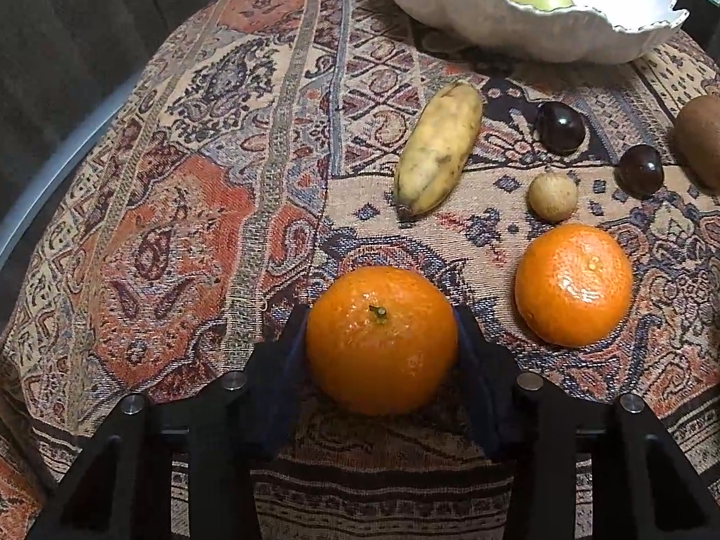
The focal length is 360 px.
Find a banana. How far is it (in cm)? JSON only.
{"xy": [439, 148], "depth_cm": 15.1}
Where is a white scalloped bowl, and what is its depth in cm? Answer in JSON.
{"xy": [554, 32], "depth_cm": 16.4}
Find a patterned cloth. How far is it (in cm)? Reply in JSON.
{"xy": [182, 206], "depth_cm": 16.8}
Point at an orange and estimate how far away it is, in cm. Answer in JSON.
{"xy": [381, 338], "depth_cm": 8.8}
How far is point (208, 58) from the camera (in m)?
0.249
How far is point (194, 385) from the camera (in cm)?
12.1
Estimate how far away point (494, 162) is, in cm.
17.5
